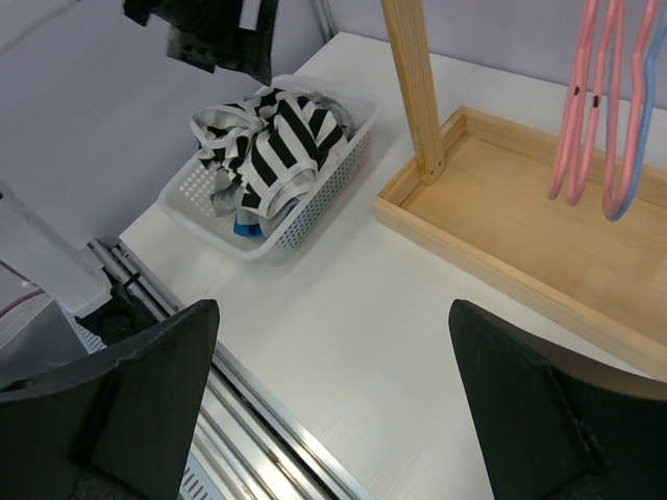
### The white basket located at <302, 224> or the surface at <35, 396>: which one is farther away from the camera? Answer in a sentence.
For the white basket located at <302, 224> versus the surface at <35, 396>, the deeper object is the white basket located at <302, 224>.

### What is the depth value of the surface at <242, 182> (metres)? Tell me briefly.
The surface at <242, 182> sits 0.610 metres from the camera.

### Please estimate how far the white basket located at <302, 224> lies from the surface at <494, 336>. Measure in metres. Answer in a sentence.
Going straight from the white basket located at <302, 224> to the surface at <494, 336> covers 0.536 metres.

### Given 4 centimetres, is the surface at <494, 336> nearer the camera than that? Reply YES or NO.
NO.

